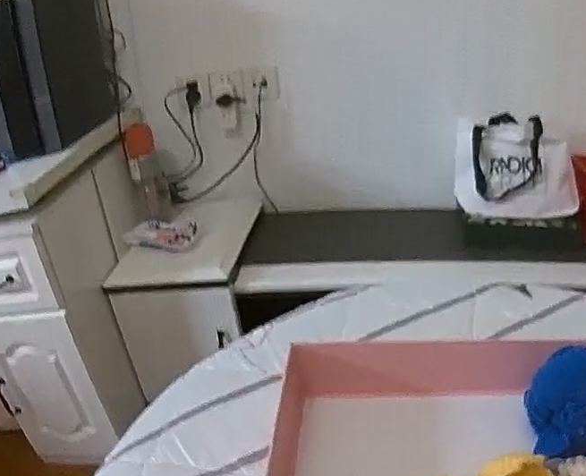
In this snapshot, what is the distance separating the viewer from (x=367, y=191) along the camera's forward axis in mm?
1559

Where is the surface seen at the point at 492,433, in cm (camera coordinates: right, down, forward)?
(14.8, 14.3, 37.9)

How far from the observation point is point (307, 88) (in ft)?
4.775

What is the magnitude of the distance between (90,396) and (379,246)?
802 mm

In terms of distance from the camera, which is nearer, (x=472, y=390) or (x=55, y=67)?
(x=472, y=390)

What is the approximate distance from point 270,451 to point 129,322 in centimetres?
110.5

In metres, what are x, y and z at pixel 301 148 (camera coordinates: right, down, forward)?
(0.018, -0.245, 1.531)

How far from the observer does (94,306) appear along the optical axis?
1.288m

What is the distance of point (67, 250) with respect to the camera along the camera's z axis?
1192mm

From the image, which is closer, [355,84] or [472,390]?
[472,390]

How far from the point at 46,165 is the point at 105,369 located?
0.514 metres

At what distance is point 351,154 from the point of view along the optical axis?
1521mm

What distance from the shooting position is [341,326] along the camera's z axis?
0.527m

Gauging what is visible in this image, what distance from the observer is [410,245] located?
4.464 ft

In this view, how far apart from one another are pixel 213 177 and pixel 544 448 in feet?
4.488

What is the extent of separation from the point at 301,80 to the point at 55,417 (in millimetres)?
1079

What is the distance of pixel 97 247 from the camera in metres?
1.315

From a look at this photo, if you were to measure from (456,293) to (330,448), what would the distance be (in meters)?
0.243

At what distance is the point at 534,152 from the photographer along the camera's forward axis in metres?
1.278

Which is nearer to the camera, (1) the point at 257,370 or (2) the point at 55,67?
(1) the point at 257,370

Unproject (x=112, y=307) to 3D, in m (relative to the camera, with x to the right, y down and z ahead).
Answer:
(-0.453, 0.156, 1.348)

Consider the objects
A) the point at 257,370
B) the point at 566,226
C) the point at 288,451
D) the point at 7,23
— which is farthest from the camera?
the point at 566,226

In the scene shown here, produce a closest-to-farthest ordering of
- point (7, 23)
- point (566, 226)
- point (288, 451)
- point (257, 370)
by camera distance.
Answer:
point (288, 451) < point (257, 370) < point (7, 23) < point (566, 226)
